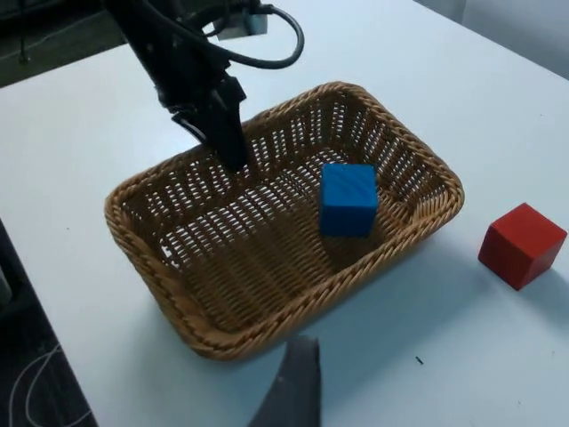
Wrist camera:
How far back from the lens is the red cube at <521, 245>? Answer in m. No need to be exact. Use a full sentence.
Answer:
The estimated depth of the red cube at <521, 245> from the camera is 0.49 meters.
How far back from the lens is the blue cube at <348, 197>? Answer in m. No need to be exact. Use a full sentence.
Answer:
The estimated depth of the blue cube at <348, 197> from the camera is 0.51 meters.
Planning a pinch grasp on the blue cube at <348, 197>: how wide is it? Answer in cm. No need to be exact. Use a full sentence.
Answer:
In reality, the blue cube at <348, 197> is 5 centimeters wide.
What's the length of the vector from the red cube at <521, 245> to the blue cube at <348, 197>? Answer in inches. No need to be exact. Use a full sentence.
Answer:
The vector from the red cube at <521, 245> to the blue cube at <348, 197> has a length of 6 inches.
